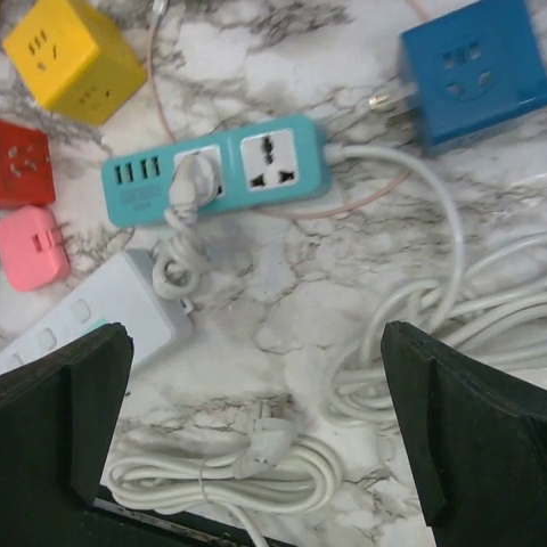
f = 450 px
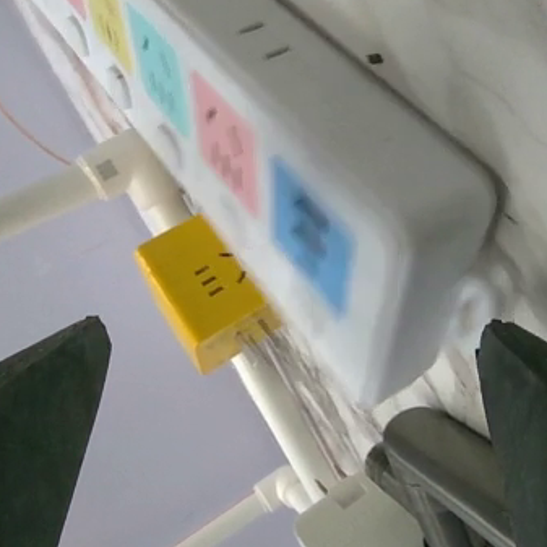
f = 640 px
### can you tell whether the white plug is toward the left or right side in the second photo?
right

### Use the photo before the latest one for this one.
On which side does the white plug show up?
left

